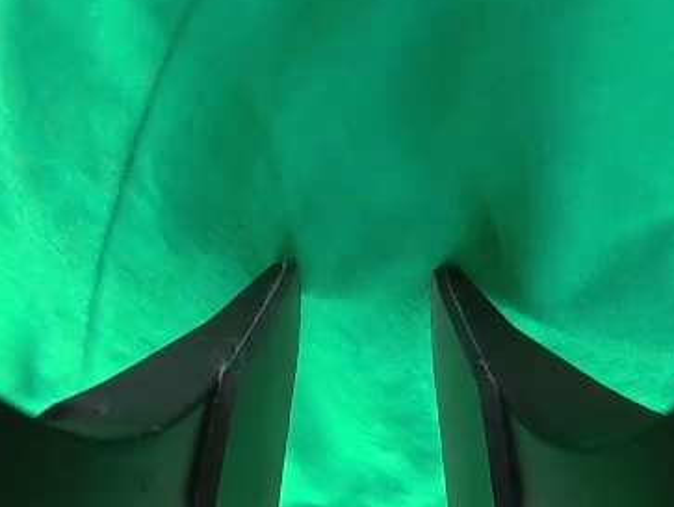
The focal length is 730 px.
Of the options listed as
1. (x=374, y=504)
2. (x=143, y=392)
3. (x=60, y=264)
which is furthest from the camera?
(x=374, y=504)

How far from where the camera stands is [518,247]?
135 millimetres

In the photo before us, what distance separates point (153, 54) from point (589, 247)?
8.6cm

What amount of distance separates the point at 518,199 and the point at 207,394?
0.072 meters

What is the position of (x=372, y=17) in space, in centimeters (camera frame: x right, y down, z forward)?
(0.6, -3.9, 11.8)

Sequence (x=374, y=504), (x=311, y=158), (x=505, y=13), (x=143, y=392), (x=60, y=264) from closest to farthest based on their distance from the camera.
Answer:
(x=143, y=392) → (x=505, y=13) → (x=311, y=158) → (x=60, y=264) → (x=374, y=504)

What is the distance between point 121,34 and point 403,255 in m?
0.067

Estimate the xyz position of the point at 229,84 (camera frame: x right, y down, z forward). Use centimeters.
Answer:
(-1.9, -3.0, 13.0)

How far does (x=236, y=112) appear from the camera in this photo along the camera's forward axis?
13.3 cm

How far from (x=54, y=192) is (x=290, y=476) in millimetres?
90

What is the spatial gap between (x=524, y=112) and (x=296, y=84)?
0.132ft

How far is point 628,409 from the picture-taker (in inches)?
2.89

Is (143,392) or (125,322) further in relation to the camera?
(125,322)

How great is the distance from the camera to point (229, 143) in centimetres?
13.6

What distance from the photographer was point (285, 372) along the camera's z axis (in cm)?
12.7

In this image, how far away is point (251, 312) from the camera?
0.370 ft

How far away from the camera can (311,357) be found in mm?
164

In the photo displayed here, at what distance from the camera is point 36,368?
0.599 ft

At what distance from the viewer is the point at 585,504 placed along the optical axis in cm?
5.2

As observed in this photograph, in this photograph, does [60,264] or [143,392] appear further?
[60,264]

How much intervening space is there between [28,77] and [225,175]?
4.0 centimetres

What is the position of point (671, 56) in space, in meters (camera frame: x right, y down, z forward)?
(0.054, -0.032, 0.112)

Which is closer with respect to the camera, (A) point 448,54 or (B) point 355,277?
(A) point 448,54
